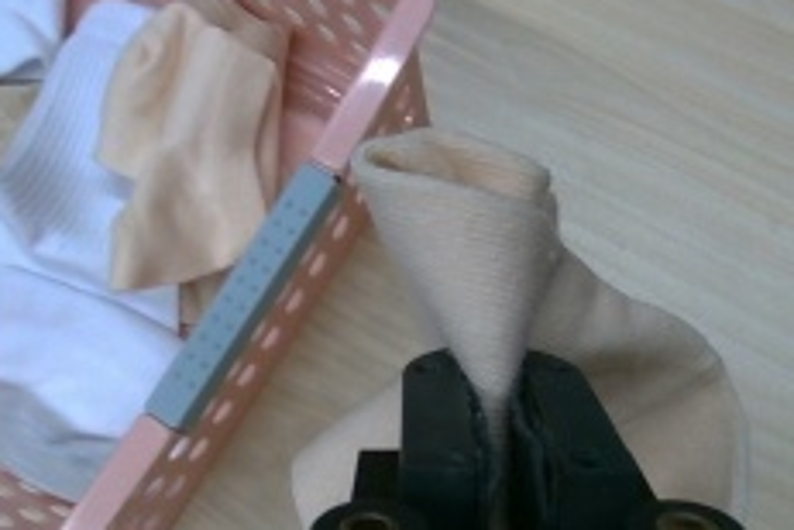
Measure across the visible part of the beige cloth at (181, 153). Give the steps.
Actual span ≈ 6.0 cm
Opposite edges: (101, 146), (276, 163)
Span in pixels = √((276 − 101)² + (163 − 146)²) = 176 px
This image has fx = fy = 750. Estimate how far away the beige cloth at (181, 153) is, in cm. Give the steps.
Distance from the camera = focal length × actual span / span in pixels = 750 × 6.0 / 176 = 25.6 cm
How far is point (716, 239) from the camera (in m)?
0.263
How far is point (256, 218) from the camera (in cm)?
25.6
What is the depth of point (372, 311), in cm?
27.5
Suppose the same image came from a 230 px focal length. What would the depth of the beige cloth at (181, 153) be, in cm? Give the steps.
Distance from the camera = focal length × actual span / span in pixels = 230 × 6.0 / 176 = 7.8 cm
